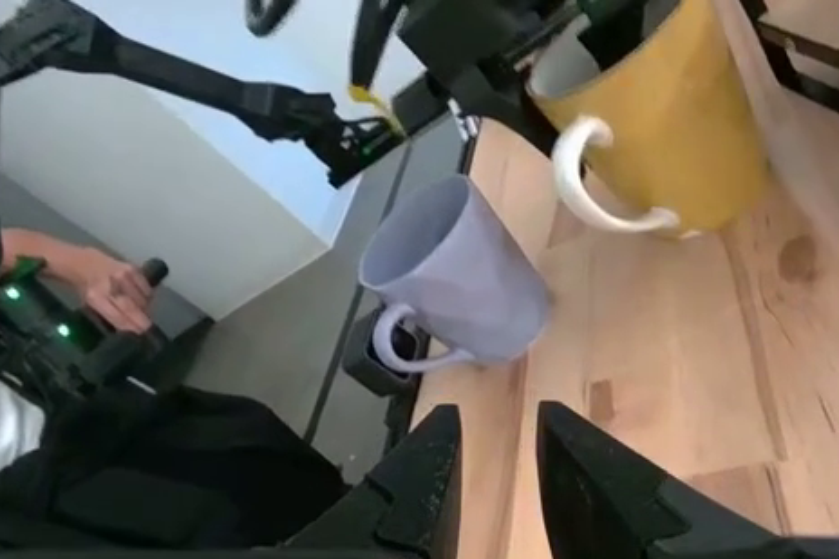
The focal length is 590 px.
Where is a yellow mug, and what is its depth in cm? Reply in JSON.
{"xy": [659, 111], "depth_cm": 26.5}
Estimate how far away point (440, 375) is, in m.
0.418
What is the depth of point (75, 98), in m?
2.836
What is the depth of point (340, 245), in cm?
340.1
